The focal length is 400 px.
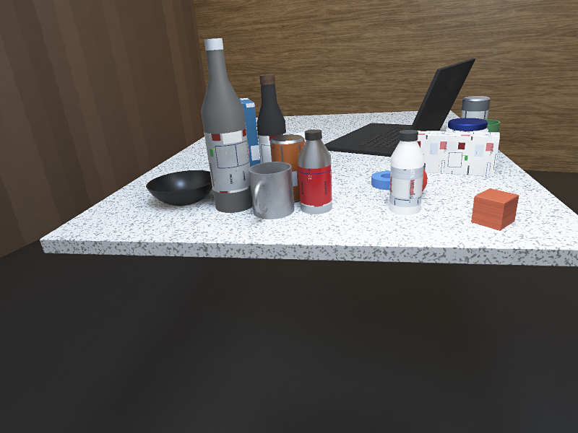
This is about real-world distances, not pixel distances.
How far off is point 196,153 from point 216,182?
1.662 ft

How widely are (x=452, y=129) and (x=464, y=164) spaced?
0.313 ft

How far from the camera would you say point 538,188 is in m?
0.758

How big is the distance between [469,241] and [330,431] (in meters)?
1.003

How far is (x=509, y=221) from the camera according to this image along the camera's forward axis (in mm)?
623

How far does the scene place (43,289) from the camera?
2.258 metres

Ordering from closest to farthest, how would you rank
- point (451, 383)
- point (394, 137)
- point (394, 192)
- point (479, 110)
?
point (394, 192) → point (479, 110) → point (394, 137) → point (451, 383)

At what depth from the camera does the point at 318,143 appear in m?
0.682

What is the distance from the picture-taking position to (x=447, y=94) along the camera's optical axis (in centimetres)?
107.9

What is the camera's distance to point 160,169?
41.76 inches

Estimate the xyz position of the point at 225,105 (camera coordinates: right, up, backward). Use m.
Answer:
(-0.109, 0.189, -0.678)

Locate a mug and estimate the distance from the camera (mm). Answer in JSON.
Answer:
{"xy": [272, 190], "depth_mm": 689}

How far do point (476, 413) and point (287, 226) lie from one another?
44.25 inches

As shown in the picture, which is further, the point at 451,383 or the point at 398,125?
the point at 451,383

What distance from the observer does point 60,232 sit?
72.0cm

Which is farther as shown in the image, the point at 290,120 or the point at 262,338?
the point at 262,338

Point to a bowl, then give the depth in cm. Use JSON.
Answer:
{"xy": [180, 185], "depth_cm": 87.2}

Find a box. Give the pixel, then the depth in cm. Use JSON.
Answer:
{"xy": [459, 152], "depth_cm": 84.5}

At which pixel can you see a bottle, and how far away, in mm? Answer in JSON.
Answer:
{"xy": [315, 175], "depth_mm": 688}

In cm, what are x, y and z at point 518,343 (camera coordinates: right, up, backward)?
(93.8, -51.8, -162.7)

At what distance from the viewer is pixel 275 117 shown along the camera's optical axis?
0.804 m
